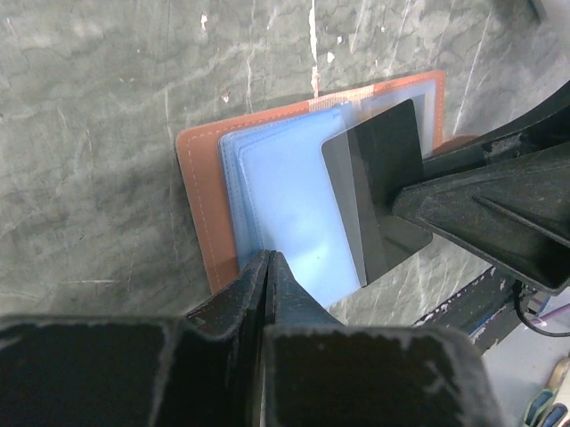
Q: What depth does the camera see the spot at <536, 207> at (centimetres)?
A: 15.0 cm
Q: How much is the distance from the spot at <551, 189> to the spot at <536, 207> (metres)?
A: 0.010 m
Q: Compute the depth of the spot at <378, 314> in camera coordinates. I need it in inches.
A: 9.3 in
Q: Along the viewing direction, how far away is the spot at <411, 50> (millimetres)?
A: 181 mm
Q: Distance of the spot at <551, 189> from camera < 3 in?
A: no
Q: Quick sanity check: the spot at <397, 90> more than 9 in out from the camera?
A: no
